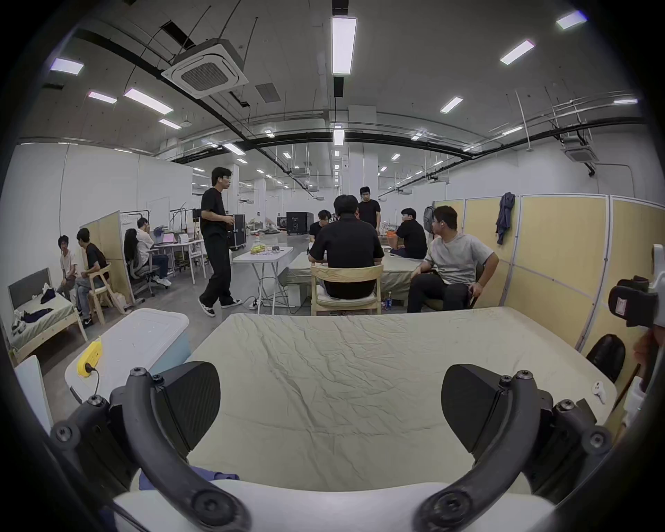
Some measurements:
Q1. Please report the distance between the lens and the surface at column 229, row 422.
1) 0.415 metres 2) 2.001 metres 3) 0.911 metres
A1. 1

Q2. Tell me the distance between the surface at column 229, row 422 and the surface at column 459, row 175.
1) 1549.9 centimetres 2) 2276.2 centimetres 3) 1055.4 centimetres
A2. 3

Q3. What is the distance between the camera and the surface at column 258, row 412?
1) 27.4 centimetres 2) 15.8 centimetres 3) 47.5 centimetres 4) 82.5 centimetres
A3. 3

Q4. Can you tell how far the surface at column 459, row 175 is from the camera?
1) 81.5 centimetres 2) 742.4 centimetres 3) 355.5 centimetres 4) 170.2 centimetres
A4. 2

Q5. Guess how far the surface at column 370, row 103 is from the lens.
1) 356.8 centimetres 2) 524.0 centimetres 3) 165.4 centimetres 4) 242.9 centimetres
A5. 2

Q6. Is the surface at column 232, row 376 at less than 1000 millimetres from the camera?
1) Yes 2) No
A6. 1

